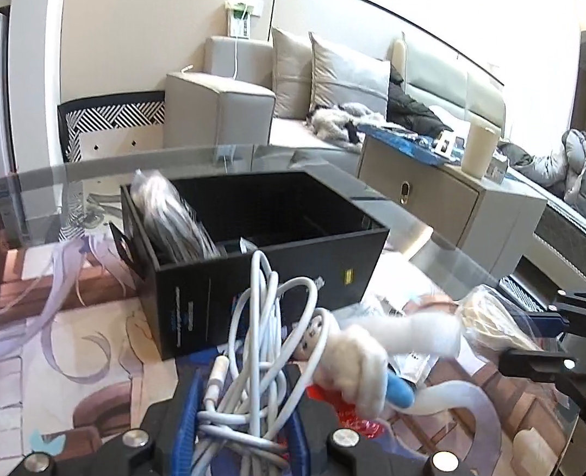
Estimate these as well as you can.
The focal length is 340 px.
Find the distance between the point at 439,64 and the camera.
207.2 centimetres.
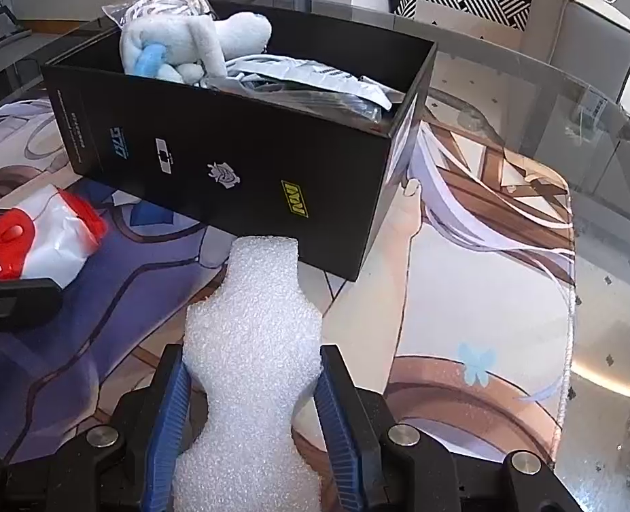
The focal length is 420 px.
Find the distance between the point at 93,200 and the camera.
20.3 centimetres.
